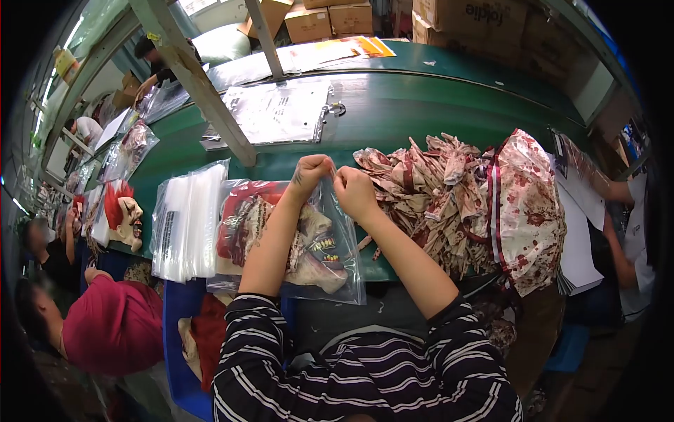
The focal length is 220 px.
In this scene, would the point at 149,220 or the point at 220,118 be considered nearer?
the point at 220,118

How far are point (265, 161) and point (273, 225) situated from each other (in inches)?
9.83

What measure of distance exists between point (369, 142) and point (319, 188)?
0.704 ft

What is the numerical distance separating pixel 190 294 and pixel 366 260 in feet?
2.196

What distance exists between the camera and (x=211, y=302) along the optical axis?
0.716 metres

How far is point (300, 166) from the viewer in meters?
0.447

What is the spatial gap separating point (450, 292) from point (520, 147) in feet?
1.431

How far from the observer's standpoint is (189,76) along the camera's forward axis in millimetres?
268

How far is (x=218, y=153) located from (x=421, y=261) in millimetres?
681

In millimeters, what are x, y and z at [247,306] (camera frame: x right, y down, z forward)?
(-150, 161, 341)

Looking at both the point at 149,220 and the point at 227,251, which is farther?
the point at 149,220

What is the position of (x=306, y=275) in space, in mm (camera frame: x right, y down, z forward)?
(-52, 124, 444)

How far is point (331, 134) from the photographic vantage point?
60.6 centimetres

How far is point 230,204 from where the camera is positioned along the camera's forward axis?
45.9cm

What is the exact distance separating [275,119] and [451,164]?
55.2 cm

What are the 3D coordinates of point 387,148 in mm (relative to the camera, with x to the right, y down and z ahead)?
(156, -189, 573)

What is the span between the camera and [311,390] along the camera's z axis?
0.760ft

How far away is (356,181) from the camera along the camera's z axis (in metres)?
0.393

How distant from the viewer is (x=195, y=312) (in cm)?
66.8

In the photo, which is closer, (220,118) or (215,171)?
(220,118)

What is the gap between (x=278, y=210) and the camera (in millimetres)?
446
